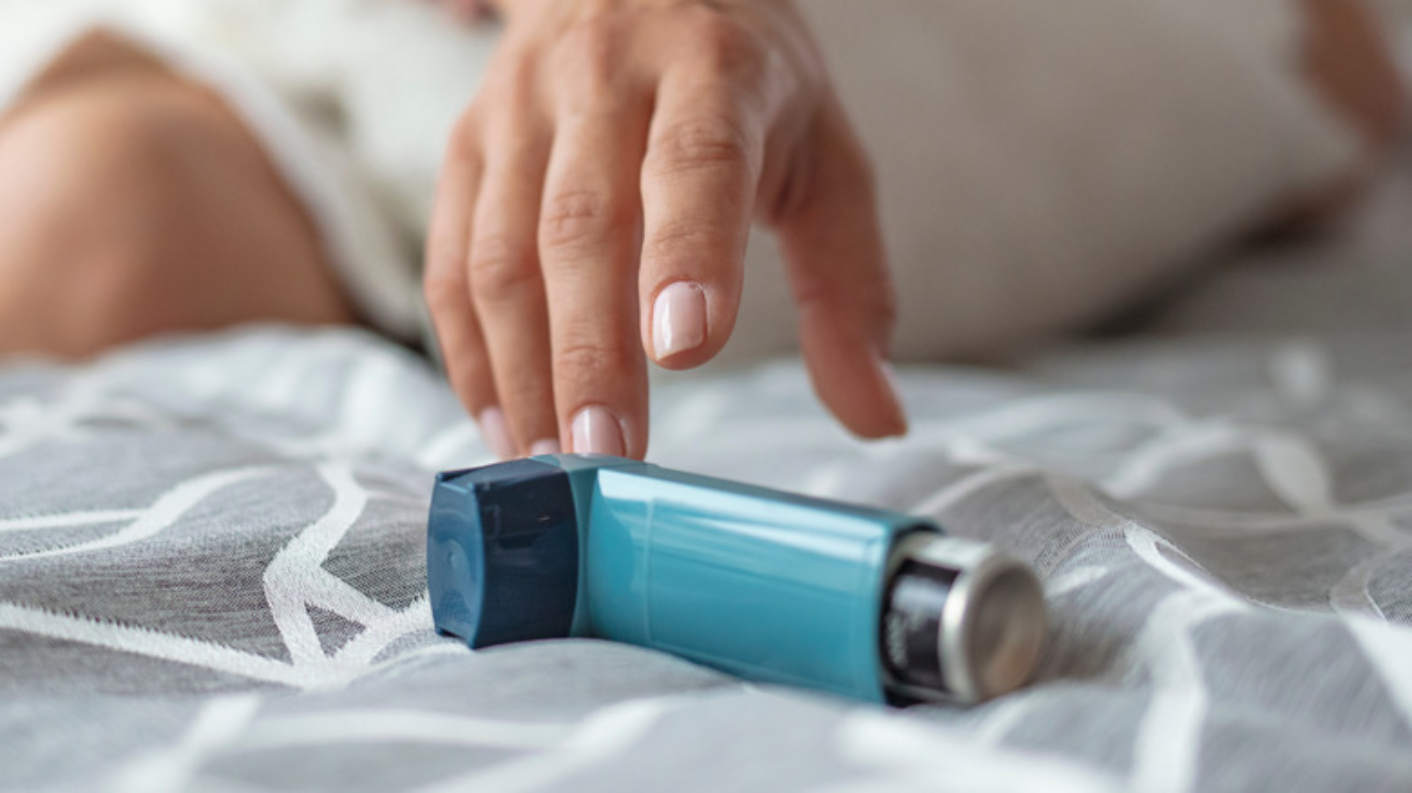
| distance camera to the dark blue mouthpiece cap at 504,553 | 25.9 cm |
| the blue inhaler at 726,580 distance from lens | 24.8 cm |
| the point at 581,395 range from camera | 29.7 cm |
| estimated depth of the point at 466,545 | 26.0 cm |
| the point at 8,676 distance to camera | 24.9 cm |
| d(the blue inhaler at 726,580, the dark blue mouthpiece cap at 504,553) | 3.2 cm |
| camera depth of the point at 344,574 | 28.0 cm |
